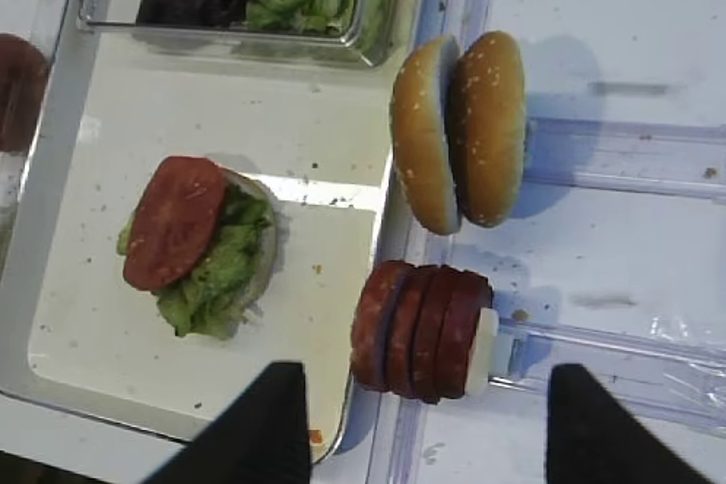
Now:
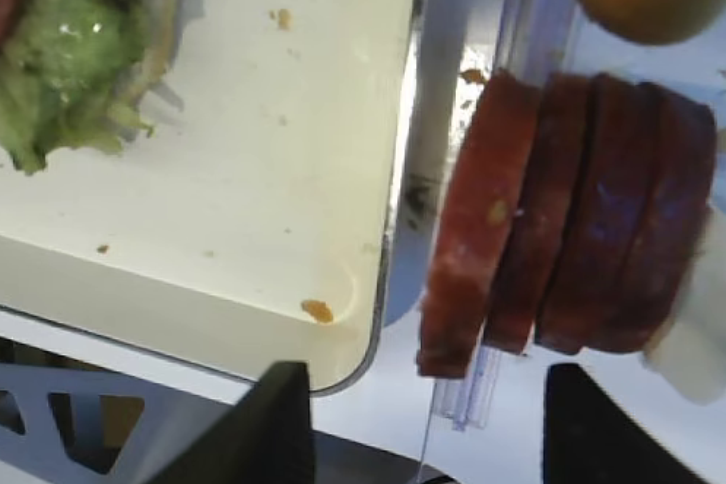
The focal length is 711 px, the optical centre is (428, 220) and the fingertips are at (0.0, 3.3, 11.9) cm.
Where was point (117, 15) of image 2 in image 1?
[247, 257]
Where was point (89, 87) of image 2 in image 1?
[226, 288]
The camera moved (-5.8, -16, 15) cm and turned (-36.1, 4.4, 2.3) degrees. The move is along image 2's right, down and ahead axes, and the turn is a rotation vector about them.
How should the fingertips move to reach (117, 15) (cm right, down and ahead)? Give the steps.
In image 1: (247, 257)
Lens distortion: small
Corrected for the turn = (247, 257) rotated by (36.1, -4.4, -2.3) degrees = (136, -239)
Disparity in y = -239 - 15 = -254 px
Pixels from centre = -239 - 220 = -459 px
Depth = (focal length × move down - pixels from centre × move ahead) / disparity = (711 × (-16) - (-459) × 15) / (-254) = (-11376 - (-6885)) / (-254) = -4491 / (-254) = 17.7 cm
Right of the camera = (x - centre x) × depth / focal length = (117 - 428) × 17.7 / 711 = -7.7 cm
Down from the camera = (y - centre y) × depth / focal length = (15 - 220) × 17.7 / 711 = -5.1 cm
Offset = (right, down, depth) - fingertips = (-7.7, -5.1, 17.7) - (0.0, 3.3, 11.9) = (-7.7, -8.4, 5.8) cm
Between the fingers? no
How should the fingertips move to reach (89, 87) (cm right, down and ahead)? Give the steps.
In image 1: (226, 288)
Lens distortion: small
Corrected for the turn = (226, 288) rotated by (36.1, -4.4, -2.3) degrees = (120, -194)
Disparity in y = -194 - 87 = -281 px
Pixels from centre = -194 - 220 = -414 px
Depth = (focal length × move down - pixels from centre × move ahead) / disparity = (711 × (-16) - (-414) × 15) / (-281) = (-11376 - (-6210)) / (-281) = -5166 / (-281) = 18.4 cm
Right of the camera = (x - centre x) × depth / focal length = (89 - 428) × 18.4 / 711 = -8.8 cm
Down from the camera = (y - centre y) × depth / focal length = (87 - 220) × 18.4 / 711 = -3.4 cm
Offset = (right, down, depth) - fingertips = (-8.8, -3.4, 18.4) - (0.0, 3.3, 11.9) = (-8.8, -6.7, 6.5) cm
Between the fingers? no
